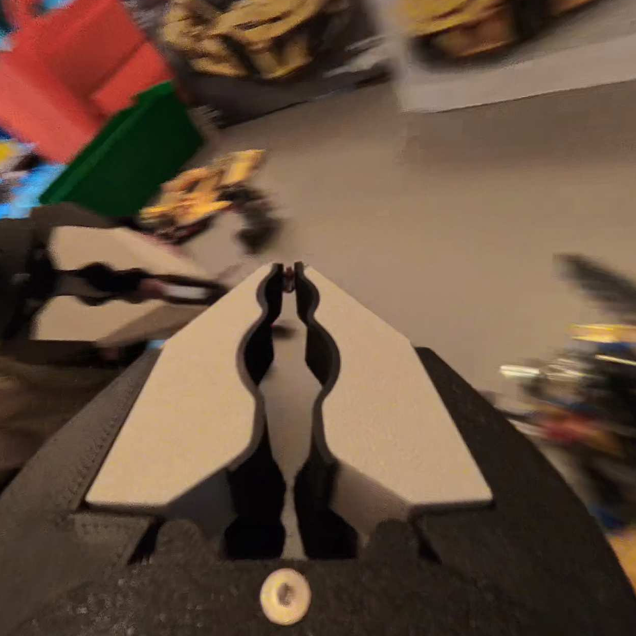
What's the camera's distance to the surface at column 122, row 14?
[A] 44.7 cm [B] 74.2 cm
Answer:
[B]
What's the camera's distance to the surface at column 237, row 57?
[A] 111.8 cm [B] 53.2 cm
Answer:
[B]
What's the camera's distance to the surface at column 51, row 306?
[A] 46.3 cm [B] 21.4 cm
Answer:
[B]
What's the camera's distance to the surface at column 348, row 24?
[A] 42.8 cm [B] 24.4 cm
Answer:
[A]
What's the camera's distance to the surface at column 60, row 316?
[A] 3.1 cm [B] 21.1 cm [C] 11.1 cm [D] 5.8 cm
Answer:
[B]
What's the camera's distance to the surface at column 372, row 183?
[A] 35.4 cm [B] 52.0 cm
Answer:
[A]
